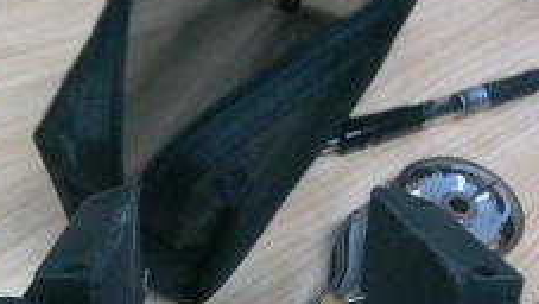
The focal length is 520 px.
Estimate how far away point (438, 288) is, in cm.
7.5
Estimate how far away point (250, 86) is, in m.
0.142
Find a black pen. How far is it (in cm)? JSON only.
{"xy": [385, 124], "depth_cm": 22.8}
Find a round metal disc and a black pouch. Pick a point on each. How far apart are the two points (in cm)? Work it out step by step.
Round metal disc: pixel (452, 181), depth: about 20.3 cm
Black pouch: pixel (236, 51), depth: about 26.7 cm
Gap in the image plane: about 10.8 cm
Depth gap = 26.7 - 20.3 = 6.4 cm
Distance = sqrt(gap in the image plane^2 + depth gap^2) = sqrt(10.8^2 + 6.4^2) = 12.6 cm
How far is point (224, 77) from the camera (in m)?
0.254
